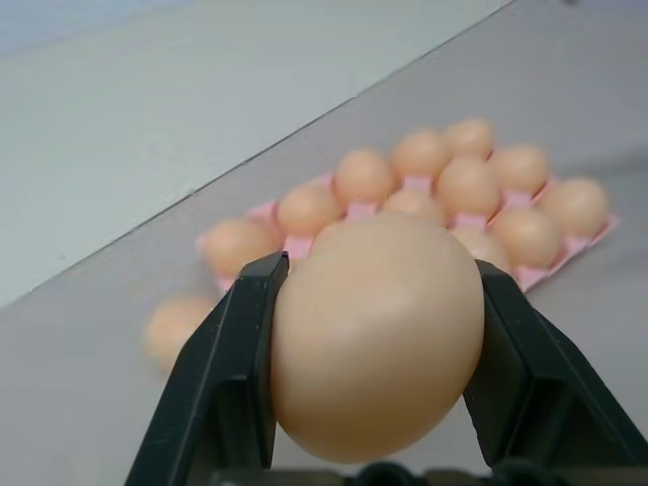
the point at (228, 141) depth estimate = 34.1cm.
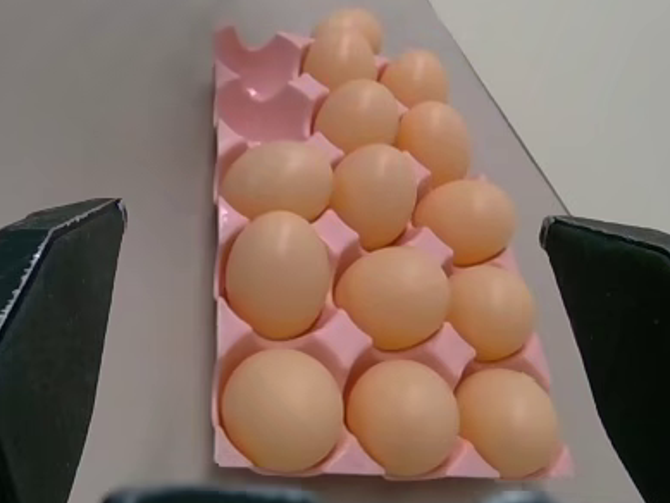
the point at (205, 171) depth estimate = 32.0cm.
